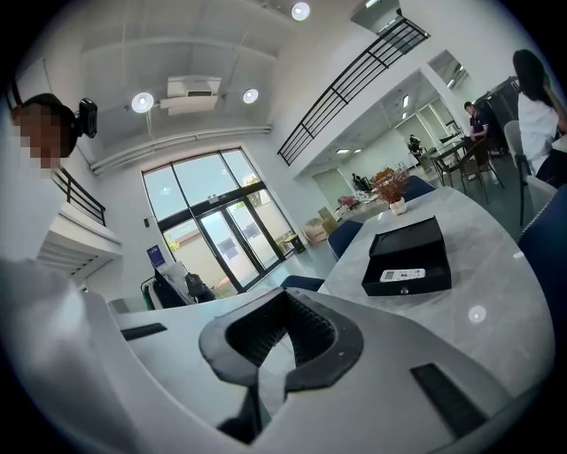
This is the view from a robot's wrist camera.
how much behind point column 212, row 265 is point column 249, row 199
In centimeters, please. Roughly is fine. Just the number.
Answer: 101
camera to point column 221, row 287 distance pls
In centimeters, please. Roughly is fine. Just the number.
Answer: 298
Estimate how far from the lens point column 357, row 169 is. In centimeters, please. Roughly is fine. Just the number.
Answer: 529
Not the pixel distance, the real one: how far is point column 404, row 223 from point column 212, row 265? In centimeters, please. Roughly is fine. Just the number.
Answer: 365
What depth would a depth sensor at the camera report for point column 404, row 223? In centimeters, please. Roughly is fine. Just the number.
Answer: 53
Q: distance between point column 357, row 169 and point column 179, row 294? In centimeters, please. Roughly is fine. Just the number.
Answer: 715
